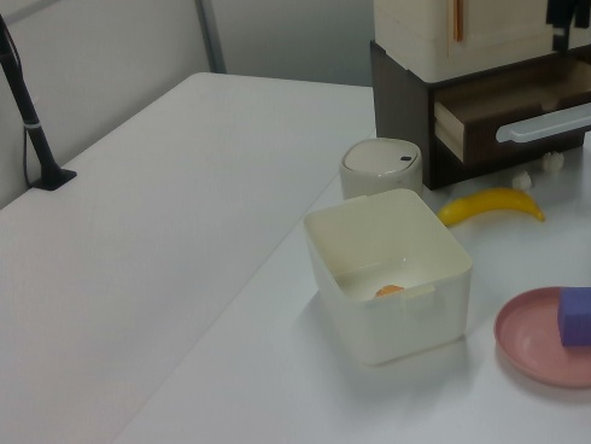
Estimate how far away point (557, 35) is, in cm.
101.1
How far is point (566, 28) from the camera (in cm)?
100.6
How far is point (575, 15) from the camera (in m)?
1.084
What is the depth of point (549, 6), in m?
0.977
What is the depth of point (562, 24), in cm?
98.0
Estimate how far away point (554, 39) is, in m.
1.016
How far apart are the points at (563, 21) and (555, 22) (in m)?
0.012
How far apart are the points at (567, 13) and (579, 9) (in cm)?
9.7
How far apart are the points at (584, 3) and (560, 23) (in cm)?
11.9
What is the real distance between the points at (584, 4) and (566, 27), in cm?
9.3
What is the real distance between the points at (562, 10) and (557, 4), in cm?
1.0
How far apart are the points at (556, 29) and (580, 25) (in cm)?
10.5
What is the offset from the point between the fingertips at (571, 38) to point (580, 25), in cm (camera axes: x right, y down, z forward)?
2.1, -2.6, 2.7
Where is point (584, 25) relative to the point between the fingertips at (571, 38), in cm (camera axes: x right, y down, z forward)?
2.6, -2.5, 2.4
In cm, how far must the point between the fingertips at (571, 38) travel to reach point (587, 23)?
4.5
